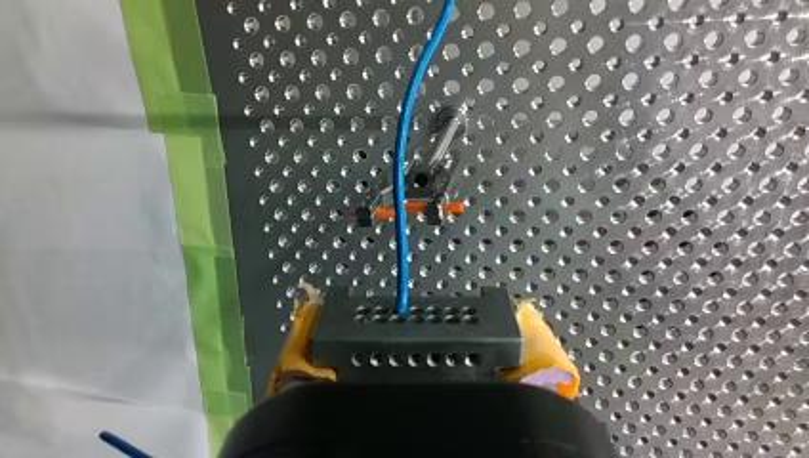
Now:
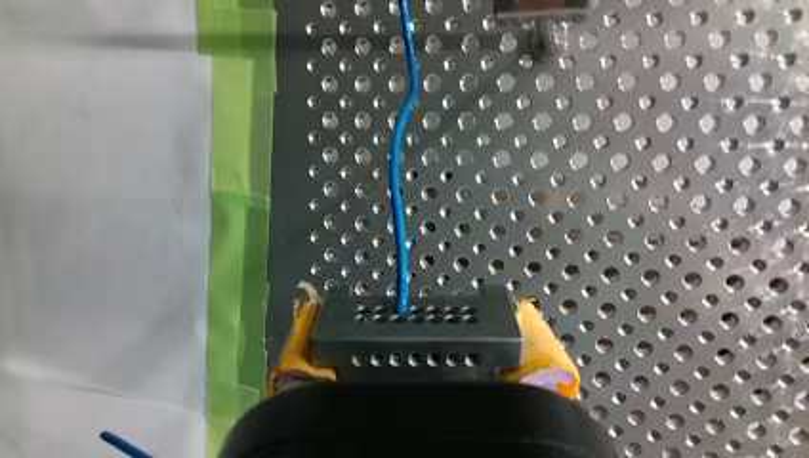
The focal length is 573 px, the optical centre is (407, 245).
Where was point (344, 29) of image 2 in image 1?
[278, 111]
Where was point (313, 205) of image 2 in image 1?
[271, 254]
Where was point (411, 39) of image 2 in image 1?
[338, 119]
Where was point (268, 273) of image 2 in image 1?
[240, 308]
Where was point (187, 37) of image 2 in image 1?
[138, 117]
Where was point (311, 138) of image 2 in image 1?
[262, 201]
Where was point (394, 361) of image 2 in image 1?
moved
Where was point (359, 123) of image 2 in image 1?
[302, 188]
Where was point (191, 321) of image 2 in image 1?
[180, 346]
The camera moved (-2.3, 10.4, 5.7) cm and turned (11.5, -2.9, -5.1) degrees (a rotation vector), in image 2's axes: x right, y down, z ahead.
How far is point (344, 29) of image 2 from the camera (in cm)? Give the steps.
Match in image 1: (278, 111)
Lens distortion: small
With the camera's turn undone = (278, 111) rotated by (-11.5, 2.9, 5.1) degrees = (318, 220)
Disparity in y = 220 - 29 = 191 px
Pixels from centre = 220 - 245 = -25 px
Depth = (focal length * move down - pixels from centre * move ahead) / disparity = (573 * 10.4 - (-25) * 5.7) / 191 = (5959.2 - (-142.5)) / 191 = 6101.7 / 191 = 31.9 cm
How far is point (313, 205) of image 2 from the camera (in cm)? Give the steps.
Match in image 1: (271, 254)
Lens distortion: small
With the camera's turn undone = (271, 254) rotated by (-11.5, 2.9, 5.1) degrees = (293, 359)
Disparity in y = 359 - 205 = 154 px
Pixels from centre = 359 - 245 = 114 px
Depth = (focal length * move down - pixels from centre * move ahead) / disparity = (573 * 10.4 - 114 * 5.7) / 154 = (5959.2 - 649.8) / 154 = 5309.4 / 154 = 34.5 cm
